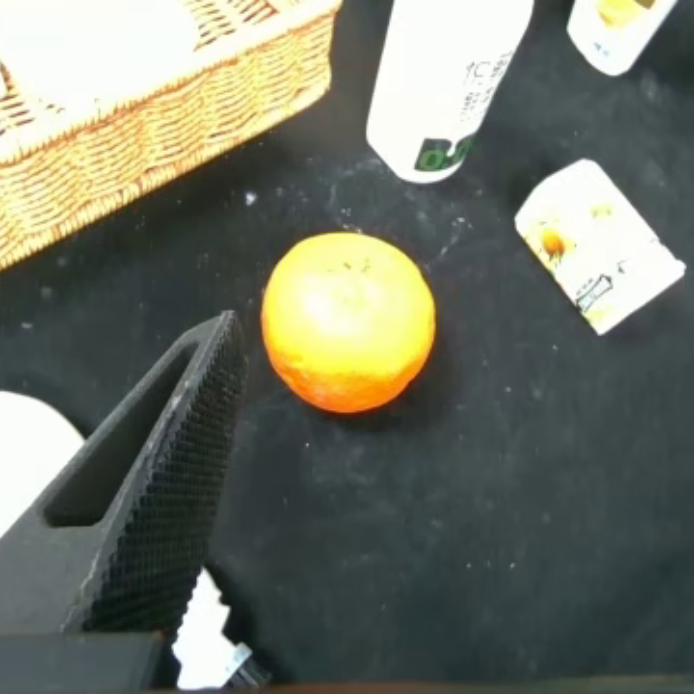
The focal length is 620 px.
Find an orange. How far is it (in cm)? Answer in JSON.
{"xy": [347, 315], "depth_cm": 23.2}
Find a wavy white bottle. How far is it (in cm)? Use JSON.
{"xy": [455, 37], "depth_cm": 25.9}
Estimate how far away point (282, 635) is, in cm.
24.9
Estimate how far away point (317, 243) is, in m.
0.245
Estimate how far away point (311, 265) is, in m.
0.237
